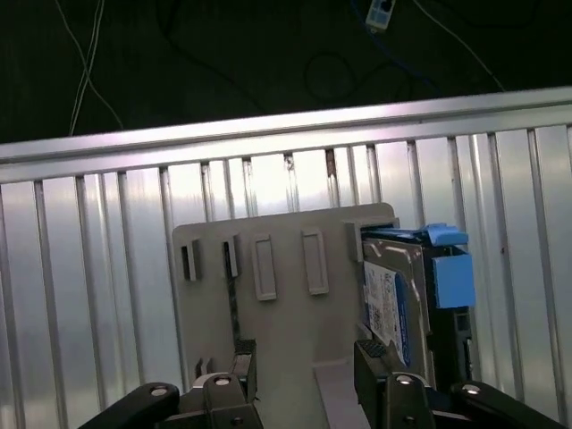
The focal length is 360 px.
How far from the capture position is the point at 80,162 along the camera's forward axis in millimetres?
334

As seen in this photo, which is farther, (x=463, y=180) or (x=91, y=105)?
(x=91, y=105)

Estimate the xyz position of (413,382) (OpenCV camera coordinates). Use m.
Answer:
(0.040, 0.051, 0.109)

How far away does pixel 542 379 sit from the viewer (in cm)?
33.9

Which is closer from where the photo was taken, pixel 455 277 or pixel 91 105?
pixel 455 277

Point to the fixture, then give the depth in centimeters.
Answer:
(286, 332), 32.8 centimeters

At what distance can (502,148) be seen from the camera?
0.343m

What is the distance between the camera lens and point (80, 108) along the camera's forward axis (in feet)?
3.842

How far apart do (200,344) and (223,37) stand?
3.662 feet

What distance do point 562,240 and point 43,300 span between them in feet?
1.651

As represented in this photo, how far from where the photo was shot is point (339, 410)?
243 millimetres

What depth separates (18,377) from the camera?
33.1 centimetres

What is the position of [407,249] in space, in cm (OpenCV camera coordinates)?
(7.1, 1.8, 20.2)

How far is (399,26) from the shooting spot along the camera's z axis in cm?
118.2

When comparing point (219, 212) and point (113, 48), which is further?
point (113, 48)

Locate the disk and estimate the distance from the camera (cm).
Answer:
(398, 305), 22.5 cm

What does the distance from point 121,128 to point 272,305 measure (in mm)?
1069

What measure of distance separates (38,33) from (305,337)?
139.5cm

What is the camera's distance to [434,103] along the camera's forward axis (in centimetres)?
34.2
